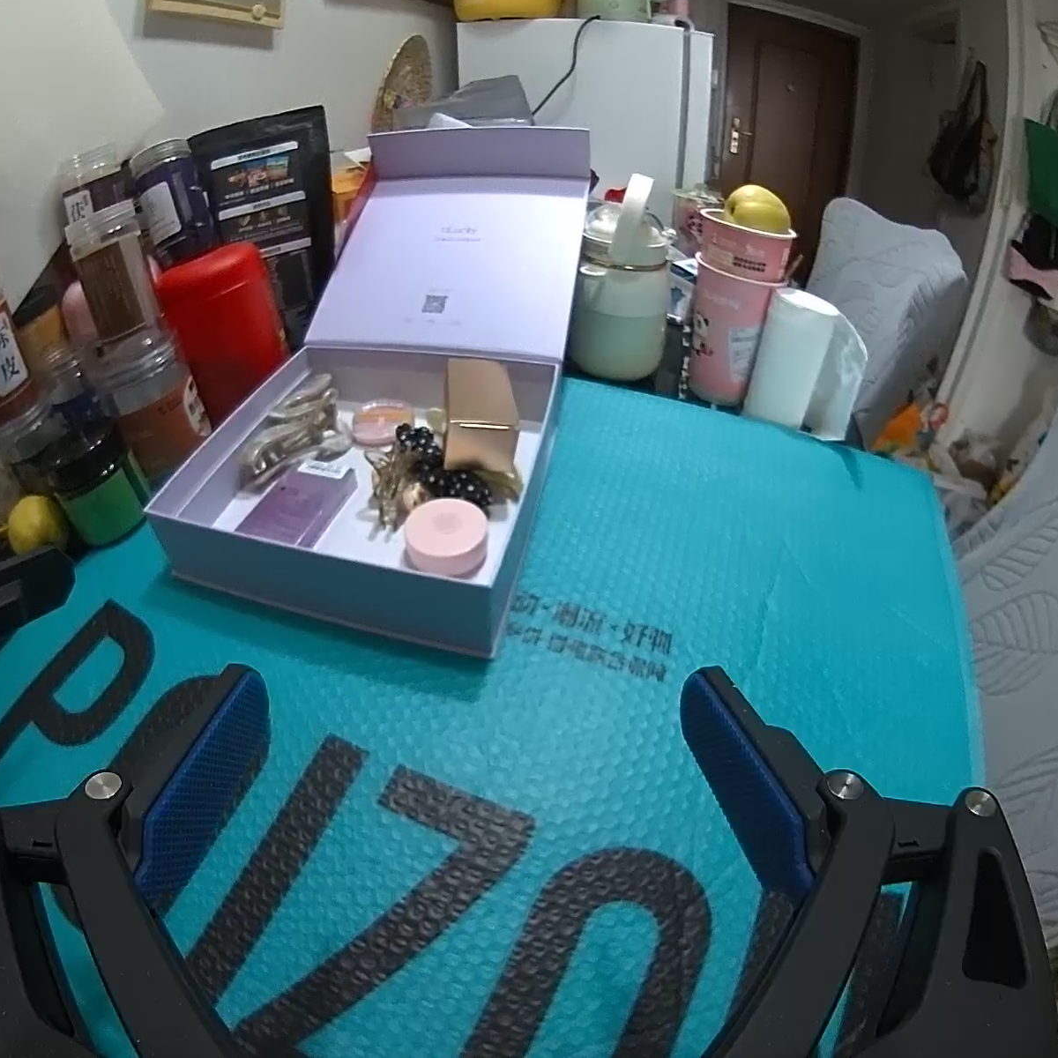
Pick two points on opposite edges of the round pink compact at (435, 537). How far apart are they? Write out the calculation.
True size ≈ 4.8 cm
Opposite edges: (406, 537), (488, 537)
Apparent size = 488 - 406 = 82 px
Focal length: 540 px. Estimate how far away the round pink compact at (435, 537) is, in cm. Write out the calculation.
Depth = focal length · true size / apparent size = 540 · 4.8 / 82 = 31.6 cm
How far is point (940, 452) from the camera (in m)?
1.424
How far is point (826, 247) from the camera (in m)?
0.675
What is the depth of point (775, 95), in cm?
230.2
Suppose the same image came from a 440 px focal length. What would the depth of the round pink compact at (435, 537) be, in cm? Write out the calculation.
Depth = focal length · true size / apparent size = 440 · 4.8 / 82 = 25.8 cm
